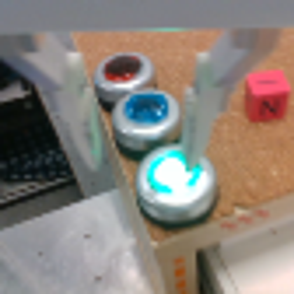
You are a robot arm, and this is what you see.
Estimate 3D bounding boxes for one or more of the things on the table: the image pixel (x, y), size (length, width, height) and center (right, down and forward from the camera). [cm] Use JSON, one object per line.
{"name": "glowing round push light", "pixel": [169, 190], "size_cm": [6.2, 5.7, 3.9], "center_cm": [2.4, 3.7, 30.6]}
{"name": "glowing round push light", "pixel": [145, 120], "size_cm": [6.0, 5.7, 4.5], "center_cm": [0.0, -1.9, 35.6]}

